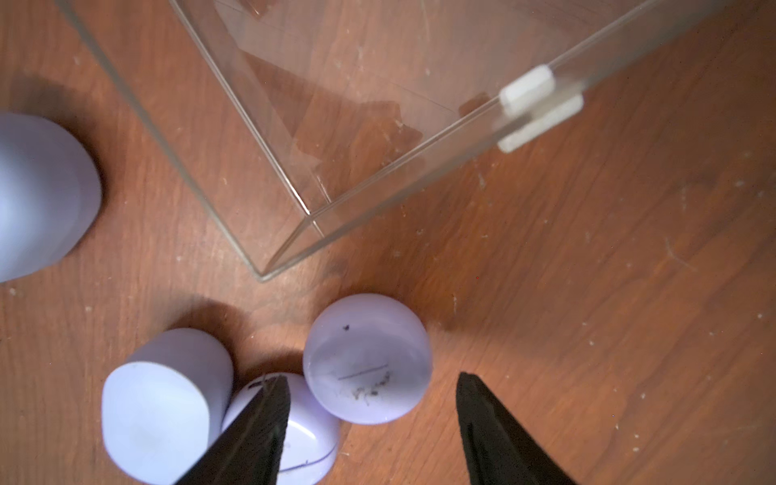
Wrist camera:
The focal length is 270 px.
### If the oval case seen at (164, 402) were pushed a little toward the right edge of the frame, would it get farther from the centre?
[A] yes [B] no
B

### Which half of the photo, right or left, would you crop off to get rid of the part of the oval case seen at (164, 402)?
[A] left [B] right
A

